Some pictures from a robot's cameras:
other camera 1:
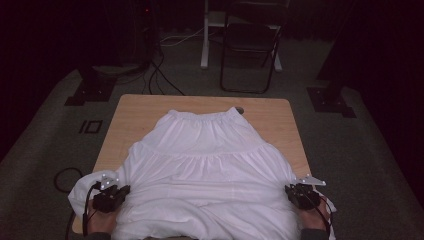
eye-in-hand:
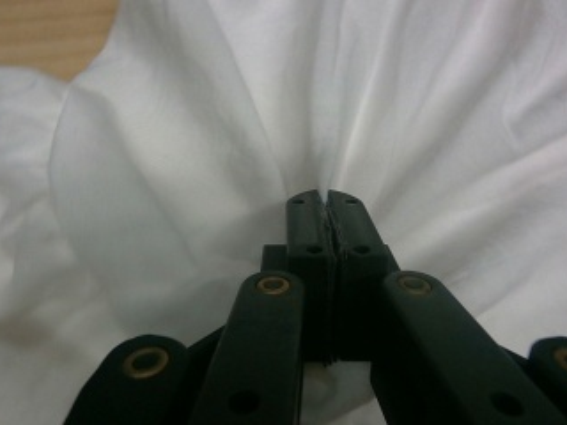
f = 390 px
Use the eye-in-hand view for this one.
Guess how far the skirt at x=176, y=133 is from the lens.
4.5 inches
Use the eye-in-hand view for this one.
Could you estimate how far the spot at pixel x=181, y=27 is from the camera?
4.9 inches
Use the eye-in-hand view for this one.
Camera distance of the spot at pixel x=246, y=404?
2.0 inches
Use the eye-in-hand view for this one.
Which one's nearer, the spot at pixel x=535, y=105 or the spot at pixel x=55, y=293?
The spot at pixel x=55, y=293
